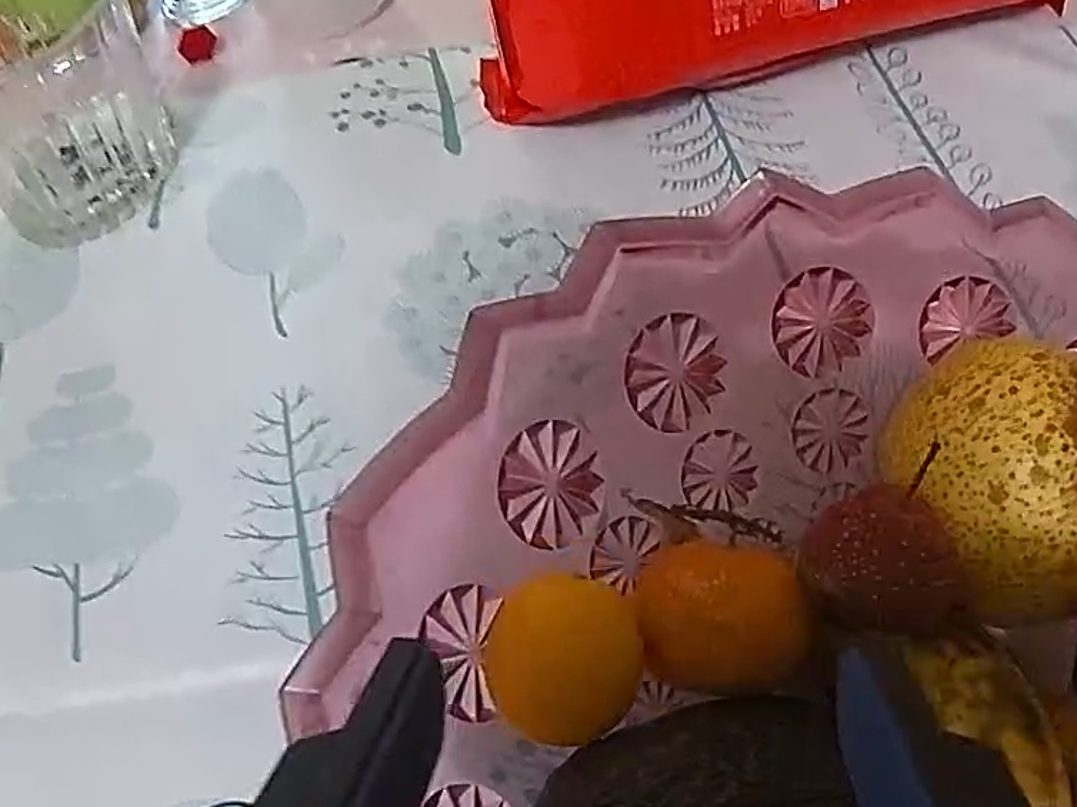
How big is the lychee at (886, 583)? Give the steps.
Real size ≈ 3.3 cm
Edge pixels: (854, 490), (904, 635)
Size in the image = √((904 − 854)² + (635 − 490)²) = 153 px
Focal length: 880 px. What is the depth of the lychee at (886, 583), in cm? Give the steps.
Distance = focal length × real size ÷ size in the image = 880 × 3.3 ÷ 153 = 19.0 cm
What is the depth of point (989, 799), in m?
0.082
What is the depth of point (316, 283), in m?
0.276
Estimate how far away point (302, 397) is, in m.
0.257
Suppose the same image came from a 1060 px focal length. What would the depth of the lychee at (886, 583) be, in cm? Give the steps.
Distance = focal length × real size ÷ size in the image = 1060 × 3.3 ÷ 153 = 22.9 cm
